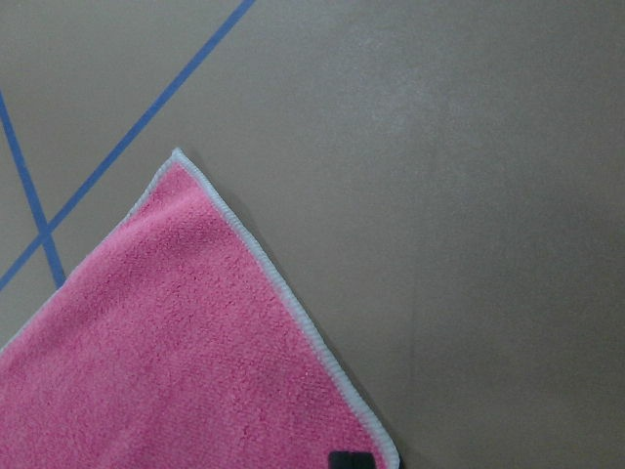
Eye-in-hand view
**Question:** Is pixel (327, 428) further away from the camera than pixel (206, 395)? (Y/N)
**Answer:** N

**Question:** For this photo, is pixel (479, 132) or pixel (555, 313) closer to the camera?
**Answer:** pixel (555, 313)

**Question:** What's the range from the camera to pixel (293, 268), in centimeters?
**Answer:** 22 centimetres

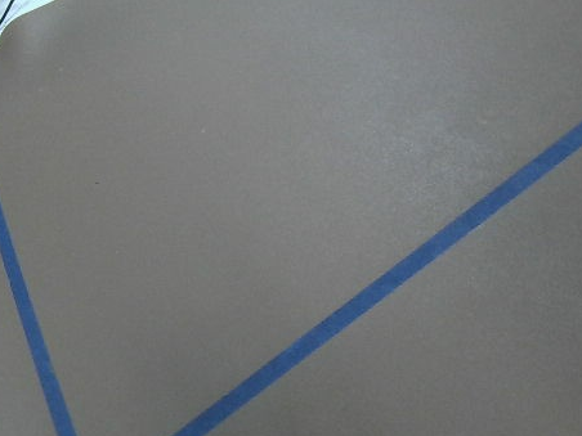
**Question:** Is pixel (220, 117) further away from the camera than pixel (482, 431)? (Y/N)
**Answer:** Y

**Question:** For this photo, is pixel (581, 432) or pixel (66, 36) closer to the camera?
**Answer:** pixel (581, 432)

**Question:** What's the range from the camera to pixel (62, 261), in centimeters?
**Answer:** 38 centimetres

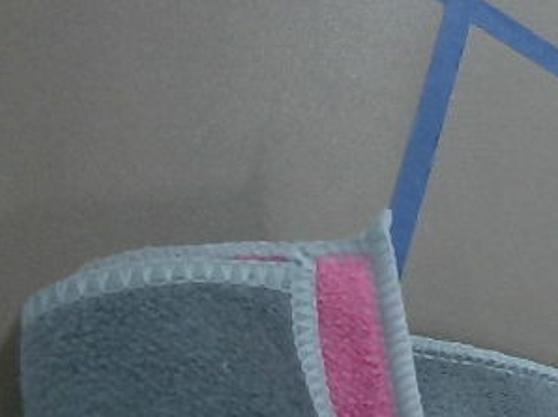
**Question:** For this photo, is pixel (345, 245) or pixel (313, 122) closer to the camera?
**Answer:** pixel (345, 245)

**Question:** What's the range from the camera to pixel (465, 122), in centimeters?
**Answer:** 27 centimetres

